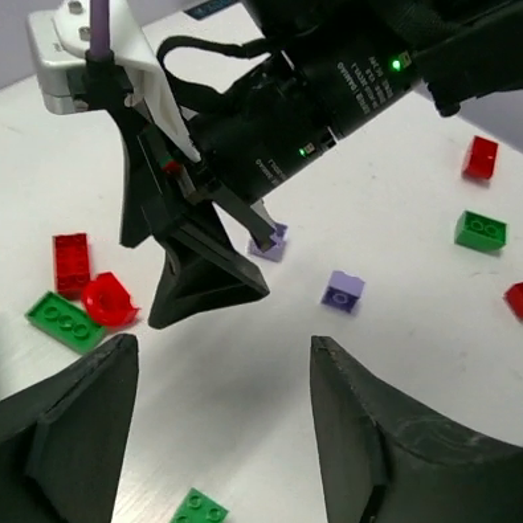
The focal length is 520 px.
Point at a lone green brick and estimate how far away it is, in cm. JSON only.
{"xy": [482, 231], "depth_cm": 56.0}
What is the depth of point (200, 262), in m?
0.271
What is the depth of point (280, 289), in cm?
50.9
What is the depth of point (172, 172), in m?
0.240
